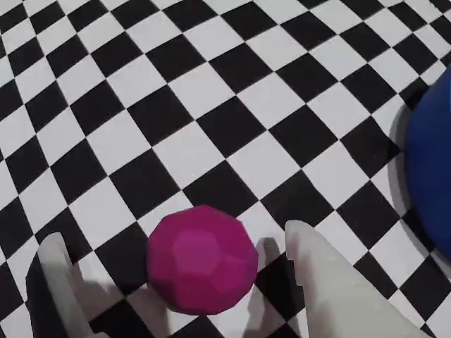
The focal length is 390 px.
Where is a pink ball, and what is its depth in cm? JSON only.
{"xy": [202, 256], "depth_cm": 10.0}
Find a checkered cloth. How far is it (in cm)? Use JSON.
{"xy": [261, 110], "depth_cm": 15.3}
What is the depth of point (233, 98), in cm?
15.4
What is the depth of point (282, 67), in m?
0.16
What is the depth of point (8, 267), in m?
0.12
